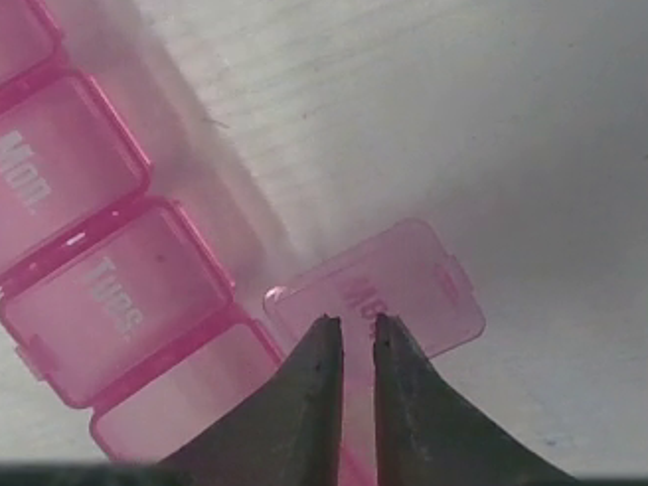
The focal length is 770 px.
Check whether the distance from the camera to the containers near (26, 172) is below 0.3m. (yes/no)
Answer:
Yes
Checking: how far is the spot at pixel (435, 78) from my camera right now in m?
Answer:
0.148m
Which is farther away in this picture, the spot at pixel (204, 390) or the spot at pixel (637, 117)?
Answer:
The spot at pixel (204, 390)
